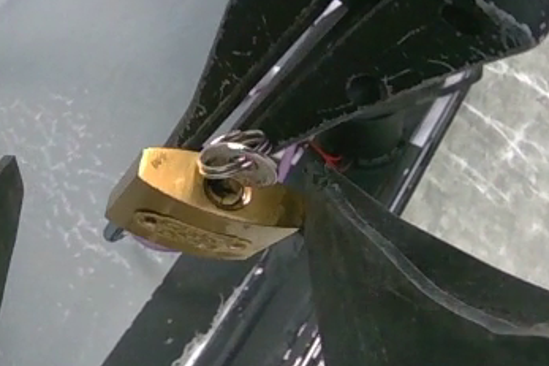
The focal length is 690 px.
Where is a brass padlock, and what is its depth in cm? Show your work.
Location: (212, 219)
Opposite edges: (124, 179), (282, 238)
Apparent span = √((282 − 124)² + (238 − 179)²) = 169 px
Actual span ≈ 3.6 cm
Depth = focal length × actual span / apparent span = 690 × 3.6 / 169 = 14.7 cm
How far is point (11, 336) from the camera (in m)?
0.517
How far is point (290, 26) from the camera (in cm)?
14.5
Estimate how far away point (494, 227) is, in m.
0.511
